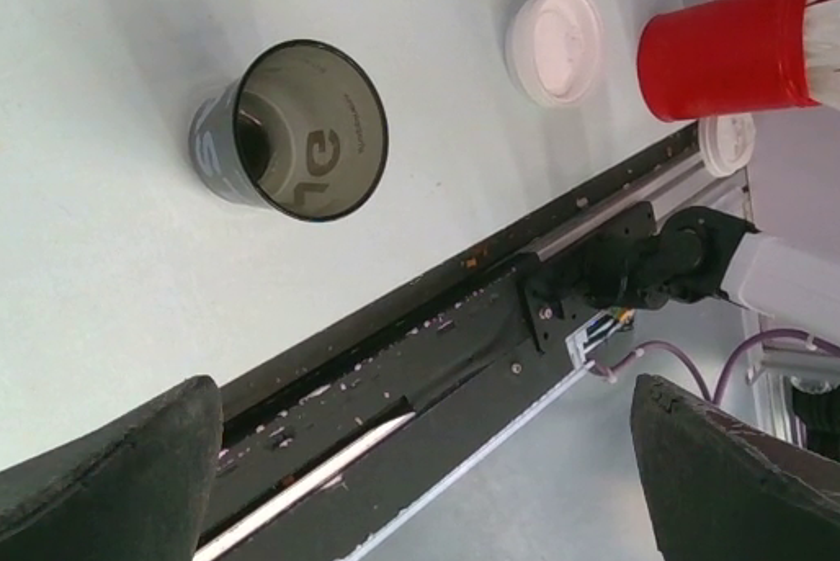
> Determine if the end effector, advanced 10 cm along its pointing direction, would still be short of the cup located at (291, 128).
Yes
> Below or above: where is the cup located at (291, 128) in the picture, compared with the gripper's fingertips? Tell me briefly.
The cup located at (291, 128) appears above the gripper's fingertips in the picture.
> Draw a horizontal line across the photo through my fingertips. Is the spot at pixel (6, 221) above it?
Yes.
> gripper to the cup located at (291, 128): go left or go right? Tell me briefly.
That's left.
